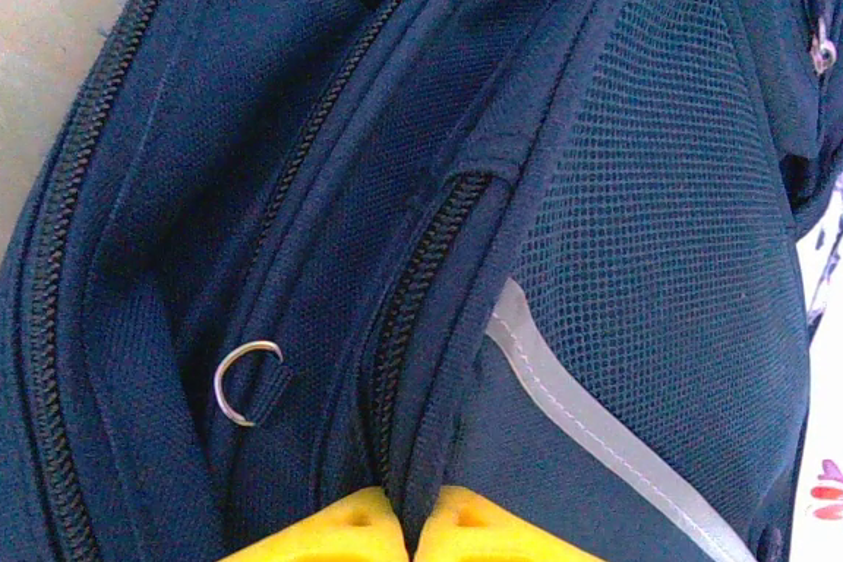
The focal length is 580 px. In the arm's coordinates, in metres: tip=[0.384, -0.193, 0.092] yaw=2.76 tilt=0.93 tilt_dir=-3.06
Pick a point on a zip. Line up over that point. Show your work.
Zip: at (407, 296)
Going straight down, the gripper lands at: (315, 448)
Error right in the image ≈ -0.003 m
Error up in the image ≈ 0.032 m
Image right, in the arm's axes = (cos(yaw), sin(yaw)) = (cos(2.76), sin(2.76)) = (-0.928, 0.372)
Image up, in the arm's axes = (-sin(yaw), cos(yaw)) = (-0.372, -0.928)
Move = error right × image right + error up × image up = -0.003 × (-0.928, 0.372) + 0.032 × (-0.372, -0.928) = (-0.009, -0.031) m
Goal = tip + move = (0.384, -0.193) + (-0.009, -0.031) = (0.375, -0.224) m
Length of the move = √((-0.009)² + (-0.031)²) = 0.032 m
Lined up before the move (within 0.02 m)? 0.032 ≥ 0.02, so no
